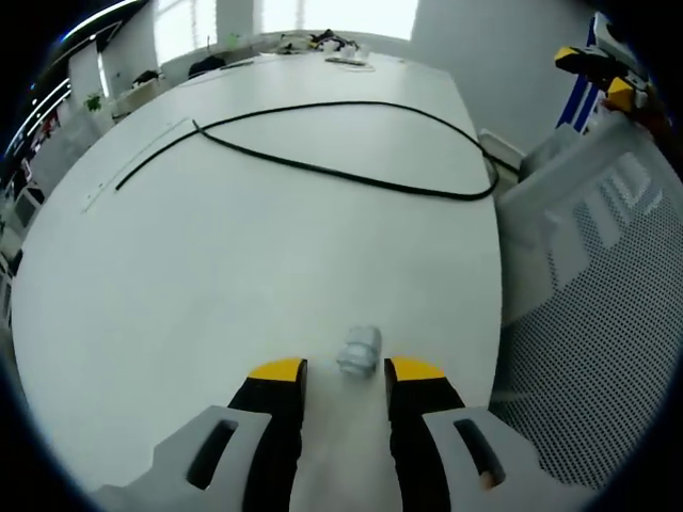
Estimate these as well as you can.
Give me the range from the camera to the surface at (444, 288). In millimetres, please. A rough figure will do.
=> approximately 166 mm
How far back from the lens is the surface at (383, 147)? In millimetres, please. A rough figure will do.
=> approximately 268 mm
Depth to the surface at (382, 175), please. In millimetres, please. A rough figure will do.
=> approximately 233 mm
Estimate how far from the lens the surface at (535, 254) is. In millimetres, please. A rough figure will do.
=> approximately 177 mm
Please compute the straight-line distance between the surface at (375, 141) and the surface at (383, 147). In millimetres, please. A rough figure will do.
=> approximately 18 mm
Please tell me the depth of the surface at (336, 369) as seen from the camera. In millimetres, please. A rough figure will do.
=> approximately 129 mm
